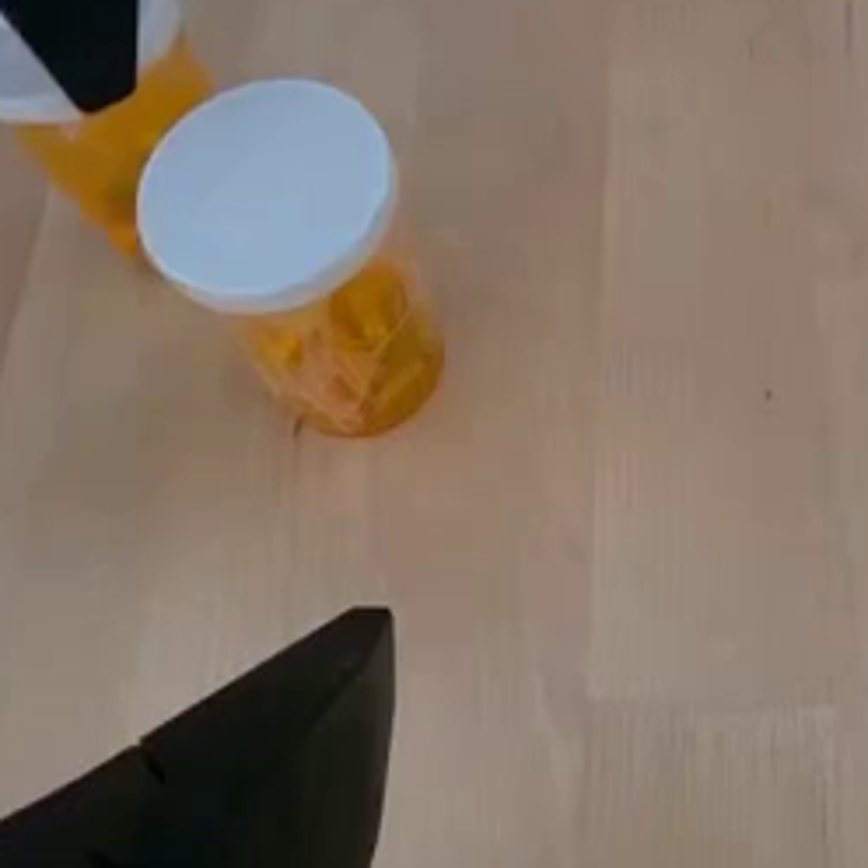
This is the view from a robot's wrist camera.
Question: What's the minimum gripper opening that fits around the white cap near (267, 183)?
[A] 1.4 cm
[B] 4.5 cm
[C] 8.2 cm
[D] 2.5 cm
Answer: B

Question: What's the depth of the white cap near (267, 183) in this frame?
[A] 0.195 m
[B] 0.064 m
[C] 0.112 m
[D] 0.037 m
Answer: A

